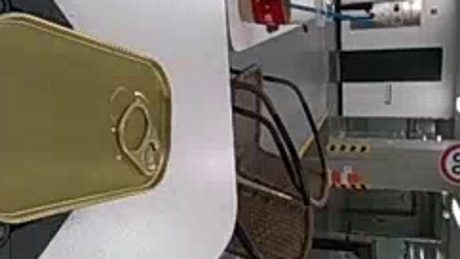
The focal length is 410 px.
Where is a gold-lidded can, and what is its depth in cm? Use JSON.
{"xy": [65, 122], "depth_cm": 13.2}
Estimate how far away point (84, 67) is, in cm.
14.0
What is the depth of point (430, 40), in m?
8.76
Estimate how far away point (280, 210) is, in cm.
139.5
